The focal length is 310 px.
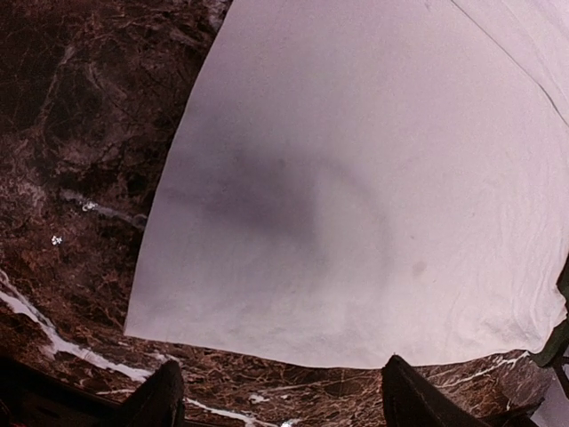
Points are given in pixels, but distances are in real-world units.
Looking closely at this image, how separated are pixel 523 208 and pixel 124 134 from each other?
0.835 ft

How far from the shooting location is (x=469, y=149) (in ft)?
0.481

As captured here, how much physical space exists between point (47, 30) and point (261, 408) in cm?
22.6

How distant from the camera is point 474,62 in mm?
132

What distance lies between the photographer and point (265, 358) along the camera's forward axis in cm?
14.9

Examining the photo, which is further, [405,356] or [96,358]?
[405,356]

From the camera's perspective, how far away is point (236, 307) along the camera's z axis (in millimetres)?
135

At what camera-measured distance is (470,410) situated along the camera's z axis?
270mm

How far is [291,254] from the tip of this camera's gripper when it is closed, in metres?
0.057

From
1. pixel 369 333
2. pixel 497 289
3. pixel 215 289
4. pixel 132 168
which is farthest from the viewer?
pixel 497 289

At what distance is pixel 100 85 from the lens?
0.096 meters

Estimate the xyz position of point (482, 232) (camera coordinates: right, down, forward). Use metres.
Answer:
(0.134, 0.012, 0.168)

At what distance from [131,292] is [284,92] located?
10.8 centimetres

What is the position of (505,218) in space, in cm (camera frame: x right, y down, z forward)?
(16.0, 0.3, 17.2)

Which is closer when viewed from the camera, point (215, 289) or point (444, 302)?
point (215, 289)

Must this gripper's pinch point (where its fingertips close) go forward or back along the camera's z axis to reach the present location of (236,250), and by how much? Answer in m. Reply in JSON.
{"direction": "forward", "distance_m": 0.037}

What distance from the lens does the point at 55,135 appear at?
96 mm

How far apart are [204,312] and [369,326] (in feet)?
0.305

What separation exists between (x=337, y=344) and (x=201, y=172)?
0.117 meters

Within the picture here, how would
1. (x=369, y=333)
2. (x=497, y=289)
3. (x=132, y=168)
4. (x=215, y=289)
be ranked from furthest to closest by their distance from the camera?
(x=497, y=289), (x=369, y=333), (x=215, y=289), (x=132, y=168)

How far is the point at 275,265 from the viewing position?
13.5 cm

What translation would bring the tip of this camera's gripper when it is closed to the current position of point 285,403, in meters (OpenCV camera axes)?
(0.003, 0.065, 0.075)

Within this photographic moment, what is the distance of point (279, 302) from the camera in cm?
14.1

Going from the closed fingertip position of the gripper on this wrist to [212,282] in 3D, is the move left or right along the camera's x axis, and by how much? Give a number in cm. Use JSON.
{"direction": "left", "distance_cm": 3.0}

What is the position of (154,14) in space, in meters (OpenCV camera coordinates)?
(-0.047, -0.077, 0.093)

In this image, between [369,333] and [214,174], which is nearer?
[214,174]
